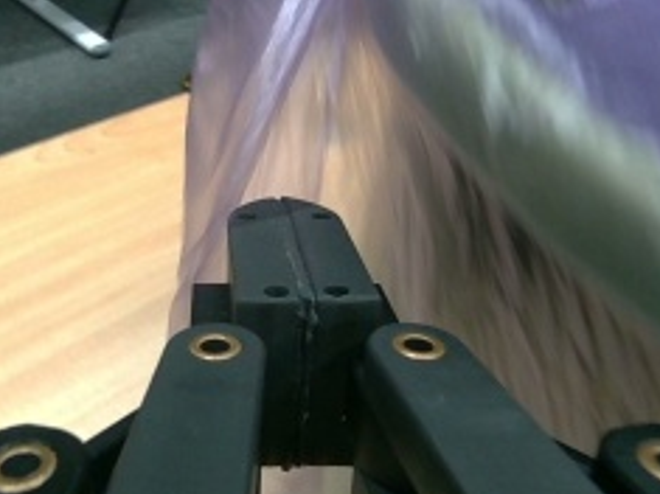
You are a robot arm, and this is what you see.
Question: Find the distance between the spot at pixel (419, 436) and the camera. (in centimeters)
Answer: About 6.6 centimeters

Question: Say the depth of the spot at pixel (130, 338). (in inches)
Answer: About 10.5 inches

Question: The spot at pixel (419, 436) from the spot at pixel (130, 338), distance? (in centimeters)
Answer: About 22.4 centimeters

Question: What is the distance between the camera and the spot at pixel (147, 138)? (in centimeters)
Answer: About 38.0 centimeters

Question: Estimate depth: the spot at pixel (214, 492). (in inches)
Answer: About 2.1 inches

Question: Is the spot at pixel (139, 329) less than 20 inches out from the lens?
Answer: Yes

